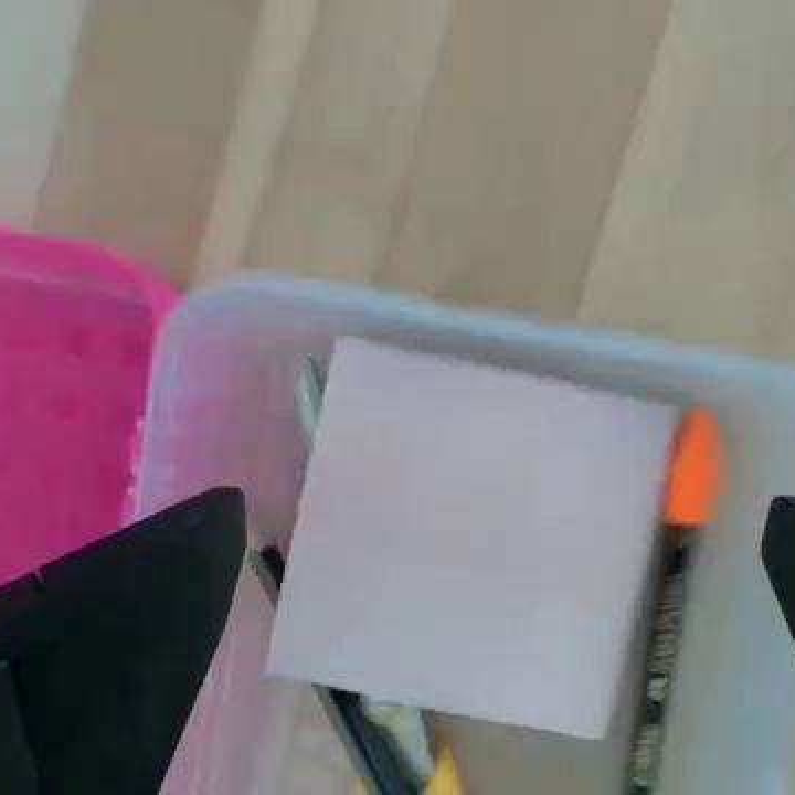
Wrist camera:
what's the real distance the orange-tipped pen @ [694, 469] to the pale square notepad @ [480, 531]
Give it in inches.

The pale square notepad @ [480, 531] lies at a distance from the orange-tipped pen @ [694, 469] of about 1.9 inches.

